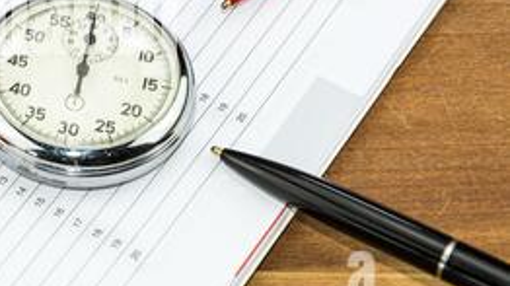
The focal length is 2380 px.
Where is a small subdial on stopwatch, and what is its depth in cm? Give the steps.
Position in the image: (92, 39)
Opposite edges: (65, 35), (117, 45)
Size in pixels = sqrt((117 - 65)**2 + (45 - 35)**2) = 53 px
Real size ~ 1.3 cm
Depth = focal length * real size / size in pixels = 2380 * 1.3 / 53 = 58.4 cm
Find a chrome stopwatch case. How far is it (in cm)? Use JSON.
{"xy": [80, 86], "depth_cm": 57.9}
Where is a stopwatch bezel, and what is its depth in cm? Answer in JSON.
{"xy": [84, 158], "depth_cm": 56.9}
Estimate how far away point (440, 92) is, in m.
0.603
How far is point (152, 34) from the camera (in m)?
0.590
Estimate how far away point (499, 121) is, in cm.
60.0
